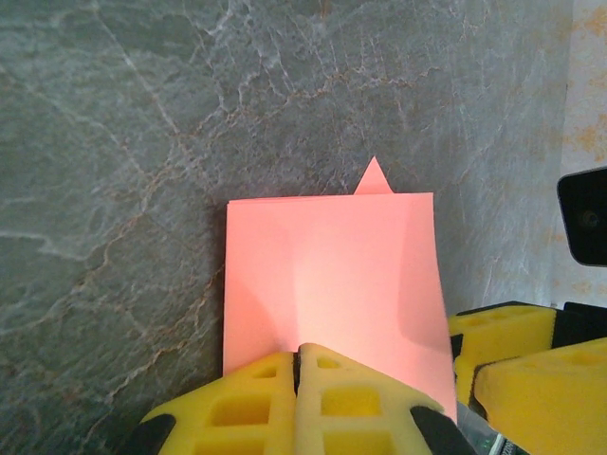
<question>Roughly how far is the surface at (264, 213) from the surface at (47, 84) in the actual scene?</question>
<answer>0.046 metres</answer>
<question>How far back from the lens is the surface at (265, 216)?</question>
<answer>0.085 metres</answer>
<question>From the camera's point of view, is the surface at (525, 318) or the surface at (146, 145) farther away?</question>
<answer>The surface at (525, 318)</answer>
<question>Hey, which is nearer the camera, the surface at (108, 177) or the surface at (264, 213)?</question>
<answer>The surface at (108, 177)</answer>
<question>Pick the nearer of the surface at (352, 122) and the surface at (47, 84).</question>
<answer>The surface at (47, 84)</answer>
